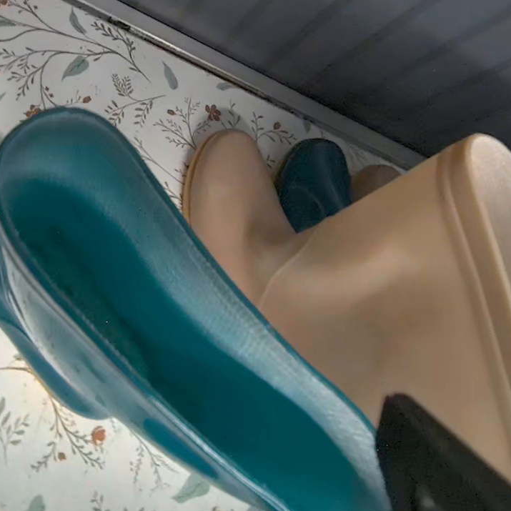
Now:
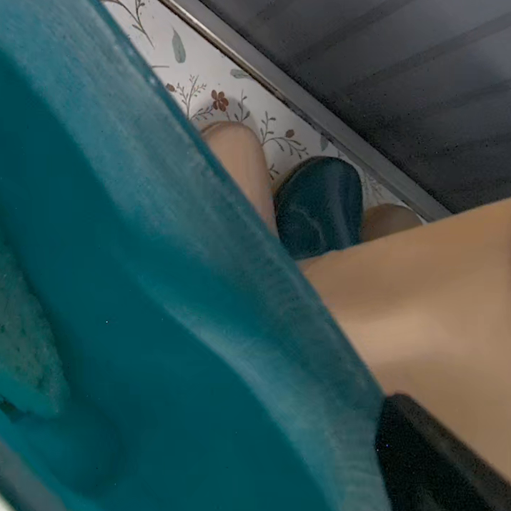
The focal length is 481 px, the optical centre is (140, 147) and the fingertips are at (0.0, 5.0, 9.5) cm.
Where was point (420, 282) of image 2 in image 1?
[388, 227]
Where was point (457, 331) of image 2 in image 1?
[415, 254]
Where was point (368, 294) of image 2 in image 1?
[358, 242]
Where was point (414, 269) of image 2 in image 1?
[383, 219]
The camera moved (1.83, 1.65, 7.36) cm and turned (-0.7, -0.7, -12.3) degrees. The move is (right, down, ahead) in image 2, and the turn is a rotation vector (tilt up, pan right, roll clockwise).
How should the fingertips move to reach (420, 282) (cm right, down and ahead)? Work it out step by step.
Match in image 1: (388, 227)
Lens distortion: small
Without the rotation = (388, 227) rotated by (0.7, 0.7, 12.3) degrees = (373, 273)
Disparity in x = 373 - 420 = -47 px
Pixels from centre = 373 - 140 = 233 px
Depth = (focal length * move right - pixels from centre * move ahead) / disparity = (481 * 1.83 - 233 * 7.36) / (-47) = (880.23 - 1714.88) / (-47) = -834.65 / (-47) = 17.8 cm
Right of the camera: about 10.4 cm
Down from the camera: about 4.7 cm
From the fingertips = (right, down, depth) - fingertips = (10.4, 4.7, 17.8) - (0.0, 5.0, 9.5) = (10.4, -0.3, 8.3) cm
Is that point where the fingertips would close? no
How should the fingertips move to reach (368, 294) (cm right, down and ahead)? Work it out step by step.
Match in image 1: (358, 242)
Lens distortion: small
Without the rotation = (358, 242) rotated by (0.7, 0.7, 12.3) degrees = (340, 281)
Disparity in x = 340 - 368 = -28 px
Pixels from centre = 340 - 140 = 200 px
Depth = (focal length * move right - pixels from centre * move ahead) / disparity = (481 * 1.83 - 200 * 7.36) / (-28) = (880.23 - 1472) / (-28) = -591.77 / (-28) = 21.1 cm
Right of the camera: about 10.0 cm
Down from the camera: about 6.1 cm
From the fingertips = (right, down, depth) - fingertips = (10.0, 6.1, 21.1) - (0.0, 5.0, 9.5) = (10.0, 1.1, 11.6) cm
Is that point where the fingertips would close? no
